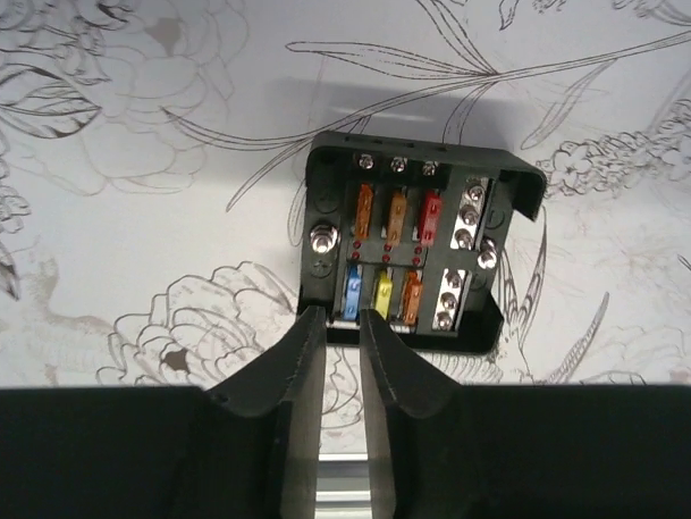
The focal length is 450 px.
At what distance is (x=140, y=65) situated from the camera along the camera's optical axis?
17.1 cm

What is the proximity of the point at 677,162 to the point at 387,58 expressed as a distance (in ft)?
0.449

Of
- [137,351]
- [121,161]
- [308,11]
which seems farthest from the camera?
[137,351]

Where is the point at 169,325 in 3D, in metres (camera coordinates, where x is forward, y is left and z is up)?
(0.223, 0.089, -0.033)

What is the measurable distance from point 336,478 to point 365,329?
0.205 meters

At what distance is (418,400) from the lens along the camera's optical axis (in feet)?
0.240

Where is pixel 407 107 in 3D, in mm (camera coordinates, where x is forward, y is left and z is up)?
(181, -25, 62)

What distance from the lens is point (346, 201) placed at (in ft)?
0.566

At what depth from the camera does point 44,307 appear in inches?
8.54

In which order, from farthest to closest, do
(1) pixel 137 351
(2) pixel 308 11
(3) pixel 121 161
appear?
1. (1) pixel 137 351
2. (3) pixel 121 161
3. (2) pixel 308 11

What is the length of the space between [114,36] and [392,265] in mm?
137

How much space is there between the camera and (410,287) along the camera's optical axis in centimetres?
18.3

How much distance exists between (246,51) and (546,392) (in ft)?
0.562

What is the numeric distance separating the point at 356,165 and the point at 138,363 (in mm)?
160

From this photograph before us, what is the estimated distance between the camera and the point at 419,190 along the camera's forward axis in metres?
0.171

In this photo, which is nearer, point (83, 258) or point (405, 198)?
point (405, 198)

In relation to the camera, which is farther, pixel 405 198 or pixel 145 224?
pixel 145 224

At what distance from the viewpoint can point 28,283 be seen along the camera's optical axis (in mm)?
211

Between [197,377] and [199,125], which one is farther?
[197,377]

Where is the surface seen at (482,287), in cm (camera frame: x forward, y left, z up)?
(19.3, -6.0, -1.2)

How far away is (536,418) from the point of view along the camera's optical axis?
3.3 cm

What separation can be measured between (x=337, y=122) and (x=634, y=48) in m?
0.120

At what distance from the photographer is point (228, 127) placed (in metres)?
0.182
